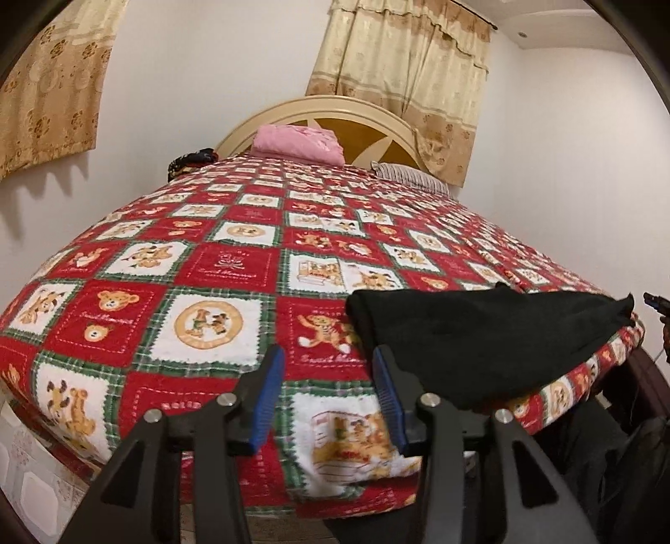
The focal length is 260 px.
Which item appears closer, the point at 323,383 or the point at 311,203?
the point at 323,383

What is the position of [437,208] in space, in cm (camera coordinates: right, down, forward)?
(45.9, -32.0, 96.2)

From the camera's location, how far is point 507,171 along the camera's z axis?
1.867 meters

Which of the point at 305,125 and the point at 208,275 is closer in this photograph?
the point at 208,275

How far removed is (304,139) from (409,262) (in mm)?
1328

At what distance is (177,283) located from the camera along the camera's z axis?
205 mm

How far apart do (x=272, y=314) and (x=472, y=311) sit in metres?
0.198

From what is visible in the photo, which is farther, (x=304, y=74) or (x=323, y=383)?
(x=304, y=74)

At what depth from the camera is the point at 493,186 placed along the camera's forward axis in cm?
200.6

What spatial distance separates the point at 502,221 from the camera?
201.9cm

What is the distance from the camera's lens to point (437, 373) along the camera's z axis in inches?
6.64

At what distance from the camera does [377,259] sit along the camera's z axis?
354 mm

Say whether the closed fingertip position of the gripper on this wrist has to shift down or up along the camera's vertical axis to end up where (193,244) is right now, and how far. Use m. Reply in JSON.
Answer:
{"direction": "up", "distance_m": 0.083}

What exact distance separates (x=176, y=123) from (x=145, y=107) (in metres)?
0.380

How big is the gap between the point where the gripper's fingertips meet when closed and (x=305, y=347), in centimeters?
5.5

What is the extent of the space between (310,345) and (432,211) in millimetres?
874

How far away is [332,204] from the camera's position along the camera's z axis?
1.885 feet

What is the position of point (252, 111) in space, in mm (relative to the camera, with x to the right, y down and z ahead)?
(-558, -1297, 1529)

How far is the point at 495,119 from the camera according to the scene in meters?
1.654

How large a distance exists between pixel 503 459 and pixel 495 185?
2.747m

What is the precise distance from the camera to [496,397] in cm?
16.0

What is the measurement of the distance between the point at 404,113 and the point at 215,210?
77.29 inches

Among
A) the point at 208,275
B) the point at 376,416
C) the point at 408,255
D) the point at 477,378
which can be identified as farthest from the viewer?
the point at 408,255

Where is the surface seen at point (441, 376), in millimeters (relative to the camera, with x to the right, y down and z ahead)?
(85, 68, 167)

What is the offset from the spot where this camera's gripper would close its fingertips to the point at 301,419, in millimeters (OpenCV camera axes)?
(-15, 43, 3)

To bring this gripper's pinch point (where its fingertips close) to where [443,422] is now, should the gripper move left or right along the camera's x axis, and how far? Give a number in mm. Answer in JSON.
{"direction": "right", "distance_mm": 34}

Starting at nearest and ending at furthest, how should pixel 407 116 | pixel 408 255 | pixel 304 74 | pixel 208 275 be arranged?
pixel 208 275, pixel 408 255, pixel 304 74, pixel 407 116
